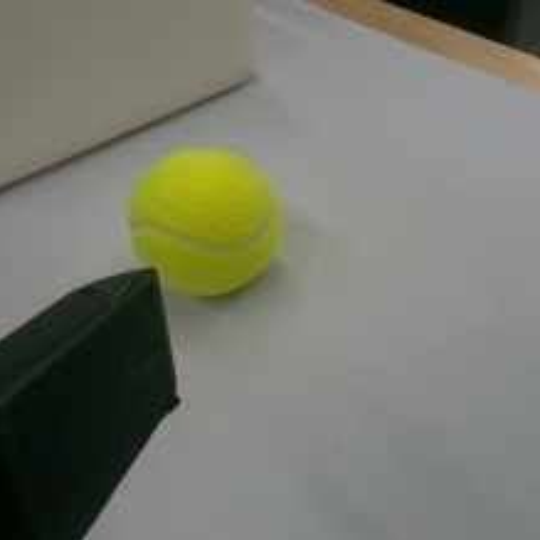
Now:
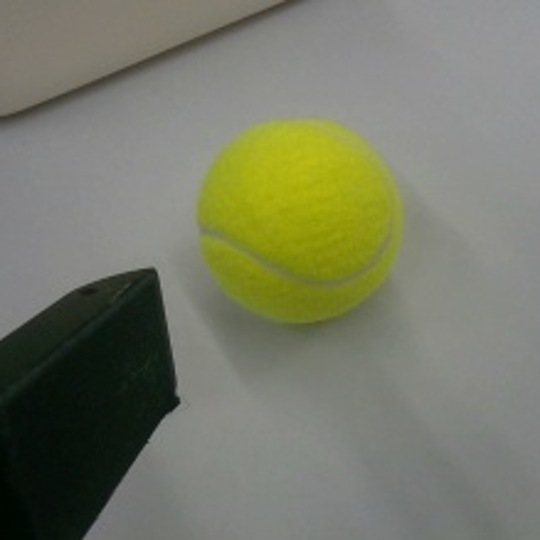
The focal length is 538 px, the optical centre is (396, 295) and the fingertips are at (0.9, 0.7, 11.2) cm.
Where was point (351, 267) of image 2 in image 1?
[240, 237]
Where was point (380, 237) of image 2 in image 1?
[261, 216]
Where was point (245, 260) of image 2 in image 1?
[162, 237]
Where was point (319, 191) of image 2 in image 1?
[211, 183]
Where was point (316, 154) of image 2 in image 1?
[208, 161]
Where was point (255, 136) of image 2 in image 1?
[165, 158]
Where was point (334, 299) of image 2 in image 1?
[231, 264]
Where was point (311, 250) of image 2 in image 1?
[208, 222]
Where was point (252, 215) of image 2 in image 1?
[165, 203]
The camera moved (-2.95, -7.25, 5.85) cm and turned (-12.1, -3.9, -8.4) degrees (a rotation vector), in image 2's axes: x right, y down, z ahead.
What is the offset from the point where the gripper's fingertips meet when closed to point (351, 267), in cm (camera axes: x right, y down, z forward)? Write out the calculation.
In image 1: (240, 237)
Lens distortion: small
With the camera's turn undone = (240, 237) rotated by (12.1, 3.9, 8.4) degrees = (291, 99)
Disparity in y = 99 - 267 = -168 px
Pixels from centre = 99 - 295 = -196 px
Depth = (focal length × move down - pixels from centre × move ahead) / disparity = (538 × (-7.25) - (-196) × 5.85) / (-168) = (-3900.5 - (-1146.6)) / (-168) = -2753.9 / (-168) = 16.4 cm
Right of the camera = (x - centre x) × depth / focal length = (351 - 396) × 16.4 / 538 = -1.4 cm
Down from the camera = (y - centre y) × depth / focal length = (267 - 295) × 16.4 / 538 = -0.9 cm
From the fingertips = (right, down, depth) - fingertips = (-1.4, -0.9, 16.4) - (0.9, 0.7, 11.2) = (-2.3, -1.6, 5.2) cm
Would closing now pinch that exact spot? no
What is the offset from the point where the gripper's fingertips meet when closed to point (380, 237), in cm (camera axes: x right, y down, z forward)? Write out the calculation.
In image 1: (261, 216)
Lens distortion: small
With the camera's turn undone = (261, 216) rotated by (12.1, 3.9, 8.4) degrees = (315, 79)
Disparity in y = 79 - 237 = -158 px
Pixels from centre = 79 - 295 = -216 px
Depth = (focal length × move down - pixels from centre × move ahead) / disparity = (538 × (-7.25) - (-216) × 5.85) / (-158) = (-3900.5 - (-1263.6)) / (-158) = -2636.9 / (-158) = 16.7 cm
Right of the camera = (x - centre x) × depth / focal length = (380 - 396) × 16.7 / 538 = -0.5 cm
Down from the camera = (y - centre y) × depth / focal length = (237 - 295) × 16.7 / 538 = -1.8 cm
From the fingertips = (right, down, depth) - fingertips = (-0.5, -1.8, 16.7) - (0.9, 0.7, 11.2) = (-1.4, -2.5, 5.5) cm
Would closing now pinch that exact spot? no
